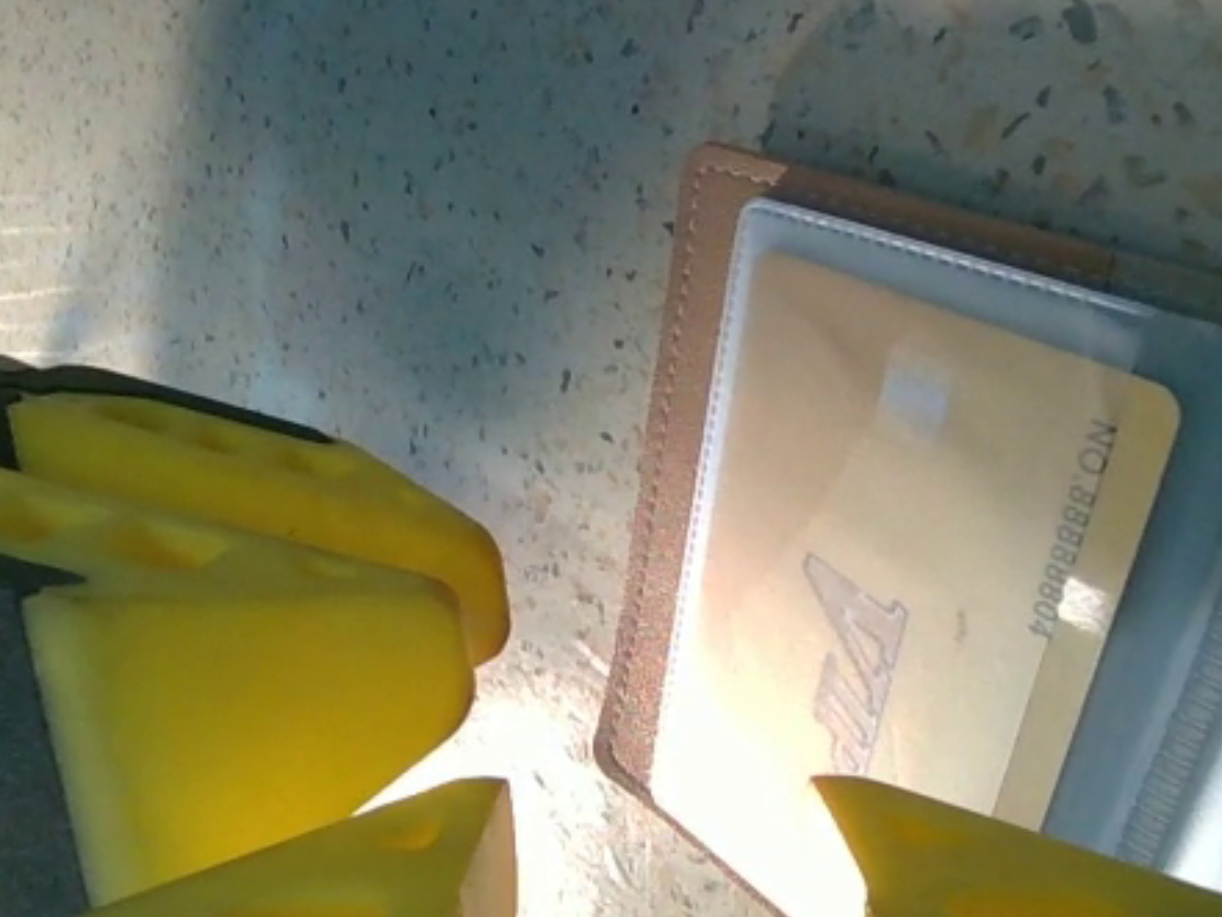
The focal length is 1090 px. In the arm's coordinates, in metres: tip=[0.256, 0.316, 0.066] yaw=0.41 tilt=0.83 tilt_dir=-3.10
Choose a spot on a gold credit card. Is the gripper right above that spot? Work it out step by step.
Gold credit card: pixel (918, 558)
Spot straight below the gripper: (941, 676)
Gap right in the picture ≈ -0.004 m
Gap up in the picture ≈ 0.014 m
Picture right, in the arm's axes = (cos(yaw), sin(yaw)) = (cos(0.41), sin(0.41)) = (0.917, 0.399)
Picture up, in the arm's axes = (-sin(yaw), cos(yaw)) = (-0.399, 0.917)
Move = gap right * picture right + gap up * picture up = -0.004 * (0.917, 0.399) + 0.014 * (-0.399, 0.917) = (-0.009, 0.011) m
Goal = tip + move = (0.256, 0.316) + (-0.009, 0.011) = (0.247, 0.327) m
Length of the move = sqrt((-0.009)^2 + 0.011^2) = 0.014 m
Lined up (within 0.02 m)? 0.014 < 0.02, so yes
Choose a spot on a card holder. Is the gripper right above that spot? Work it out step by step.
Card holder: pixel (677, 500)
Spot straight below the gripper: (941, 676)
Gap right in the picture ≈ -0.045 m
Gap up in the picture ≈ 0.013 m
Picture right, in the arm's axes = (cos(yaw), sin(yaw)) = (cos(0.41), sin(0.41)) = (0.917, 0.399)
Picture up, in the arm's axes = (-sin(yaw), cos(yaw)) = (-0.399, 0.917)
Move = gap right * picture right + gap up * picture up = -0.045 * (0.917, 0.399) + 0.013 * (-0.399, 0.917) = (-0.046, -0.006) m
Goal = tip + move = (0.256, 0.316) + (-0.046, -0.006) = (0.210, 0.310) m
Length of the move = sqrt((-0.046)^2 + (-0.006)^2) = 0.046 m
Lined up (within 0.02 m)? 0.046 >= 0.02, so no
